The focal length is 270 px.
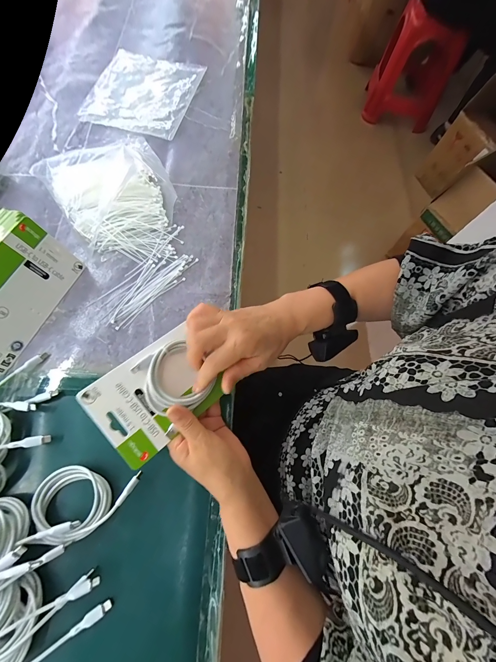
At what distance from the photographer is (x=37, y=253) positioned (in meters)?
0.37

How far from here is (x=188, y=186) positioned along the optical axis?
0.49m

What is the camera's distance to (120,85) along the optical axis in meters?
0.57

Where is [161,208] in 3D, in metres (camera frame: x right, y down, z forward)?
(-0.144, -0.205, 0.458)

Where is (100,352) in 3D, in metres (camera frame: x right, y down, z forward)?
(-0.209, 0.031, 0.389)

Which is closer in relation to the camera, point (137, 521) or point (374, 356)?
point (137, 521)

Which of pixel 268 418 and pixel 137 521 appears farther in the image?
pixel 268 418

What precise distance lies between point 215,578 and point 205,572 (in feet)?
0.04

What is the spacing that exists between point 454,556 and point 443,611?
0.03 m

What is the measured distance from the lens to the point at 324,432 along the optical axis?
12.65 inches

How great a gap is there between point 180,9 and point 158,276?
2.475 ft

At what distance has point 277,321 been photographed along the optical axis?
12.64 inches

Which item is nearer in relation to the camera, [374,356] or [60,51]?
[60,51]

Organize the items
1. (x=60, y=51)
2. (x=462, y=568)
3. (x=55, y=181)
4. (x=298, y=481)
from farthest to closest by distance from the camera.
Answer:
(x=60, y=51) → (x=55, y=181) → (x=298, y=481) → (x=462, y=568)

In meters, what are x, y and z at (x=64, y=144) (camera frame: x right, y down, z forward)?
(-0.342, -0.348, 0.511)

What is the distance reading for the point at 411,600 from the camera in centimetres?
16.9

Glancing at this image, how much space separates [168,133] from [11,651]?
738 millimetres

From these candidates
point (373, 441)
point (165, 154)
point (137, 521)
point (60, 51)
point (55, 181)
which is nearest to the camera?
point (373, 441)

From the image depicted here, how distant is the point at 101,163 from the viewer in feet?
1.48

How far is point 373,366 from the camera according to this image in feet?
0.97

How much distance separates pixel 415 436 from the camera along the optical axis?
0.21 metres

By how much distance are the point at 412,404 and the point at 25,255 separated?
1.541 ft

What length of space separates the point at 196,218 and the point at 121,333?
0.750 feet
